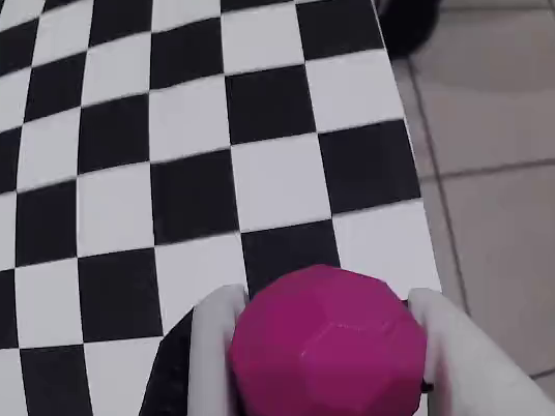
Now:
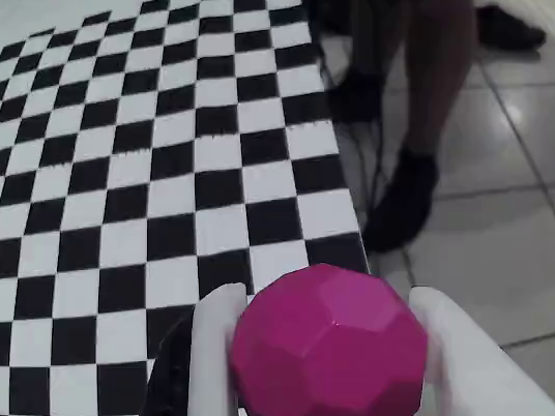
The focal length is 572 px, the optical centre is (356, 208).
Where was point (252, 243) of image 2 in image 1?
[222, 12]
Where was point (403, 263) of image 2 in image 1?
[407, 73]
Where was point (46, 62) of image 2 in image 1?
out of view
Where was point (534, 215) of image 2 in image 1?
[544, 36]
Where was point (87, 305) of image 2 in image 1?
[11, 118]
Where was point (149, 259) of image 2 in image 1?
[90, 46]
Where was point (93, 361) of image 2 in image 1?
[12, 191]
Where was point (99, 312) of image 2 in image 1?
[24, 123]
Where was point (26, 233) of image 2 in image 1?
out of view
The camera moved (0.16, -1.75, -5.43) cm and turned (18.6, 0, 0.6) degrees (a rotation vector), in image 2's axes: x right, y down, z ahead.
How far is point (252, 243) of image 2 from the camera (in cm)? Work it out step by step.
In image 1: (222, 12)
Lens distortion: too large to triangulate
Depth: about 20.6 cm
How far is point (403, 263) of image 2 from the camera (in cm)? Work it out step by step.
In image 1: (407, 73)
Lens distortion: small
Corrected for the turn = (407, 73) rotated by (-18.6, 0, -0.6) degrees = (405, 261)
Disparity in x = 405 - 403 = 2 px, too small to triangulate
Depth: about 113.9 cm
